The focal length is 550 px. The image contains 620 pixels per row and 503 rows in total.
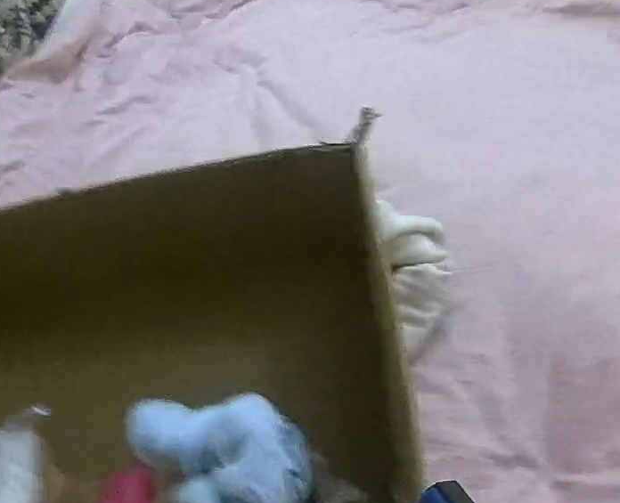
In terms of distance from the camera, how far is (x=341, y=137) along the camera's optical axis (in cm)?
60.1

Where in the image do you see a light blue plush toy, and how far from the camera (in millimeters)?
[216, 465], 213 millimeters

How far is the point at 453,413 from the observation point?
12.26 inches

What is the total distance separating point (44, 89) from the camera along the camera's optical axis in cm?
83.6

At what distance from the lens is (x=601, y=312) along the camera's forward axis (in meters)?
0.35

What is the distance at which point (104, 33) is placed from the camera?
3.425ft

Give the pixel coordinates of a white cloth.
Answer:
(412, 250)

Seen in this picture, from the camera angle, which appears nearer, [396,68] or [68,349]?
[68,349]

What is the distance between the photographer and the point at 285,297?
0.34m

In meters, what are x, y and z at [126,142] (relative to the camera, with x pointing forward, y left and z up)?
(0.673, 0.231, 0.145)

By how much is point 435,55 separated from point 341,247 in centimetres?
59.6

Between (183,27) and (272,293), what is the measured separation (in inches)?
42.62

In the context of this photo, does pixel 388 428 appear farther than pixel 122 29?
No

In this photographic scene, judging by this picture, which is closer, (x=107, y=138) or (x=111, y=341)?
(x=111, y=341)

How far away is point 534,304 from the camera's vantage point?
0.36 metres

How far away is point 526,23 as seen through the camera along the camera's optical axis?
3.009ft

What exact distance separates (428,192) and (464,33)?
556 millimetres

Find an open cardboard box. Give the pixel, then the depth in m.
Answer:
(118, 250), 0.320 m

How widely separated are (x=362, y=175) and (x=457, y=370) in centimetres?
14.8

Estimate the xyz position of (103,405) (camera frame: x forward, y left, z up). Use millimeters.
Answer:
(312, 127, -95)
